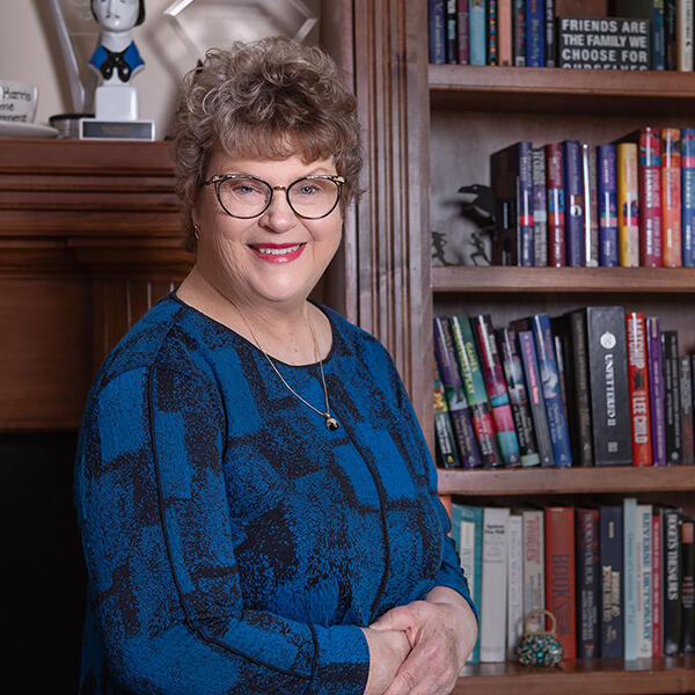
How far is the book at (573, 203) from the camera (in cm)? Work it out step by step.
Endpoints: (572, 140), (576, 266)
Physical size ~ 26.9 cm
Size in pixels = sqrt((576 - 572)**2 + (266 - 140)**2) = 126 px
Focal length ~ 890 px
Distance = focal length * physical size / size in pixels = 890 * 26.9 / 126 = 190.0 cm
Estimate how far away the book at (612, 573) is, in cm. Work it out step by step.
Endpoints: (611, 505), (611, 659)
Physical size ~ 33.8 cm
Size in pixels = 659 - 505 = 154 px
Distance = focal length * physical size / size in pixels = 890 * 33.8 / 154 = 195.3 cm
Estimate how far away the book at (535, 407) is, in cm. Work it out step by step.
Endpoints: (524, 330), (548, 466)
Physical size ~ 29.5 cm
Size in pixels = sqrt((548 - 524)**2 + (466 - 330)**2) = 138 px
Distance = focal length * physical size / size in pixels = 890 * 29.5 / 138 = 190.3 cm
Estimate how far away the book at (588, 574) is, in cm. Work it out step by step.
Endpoints: (587, 509), (589, 659)
Physical size ~ 33.0 cm
Size in pixels = sqrt((589 - 587)**2 + (659 - 509)**2) = 150 px
Distance = focal length * physical size / size in pixels = 890 * 33.0 / 150 = 195.8 cm
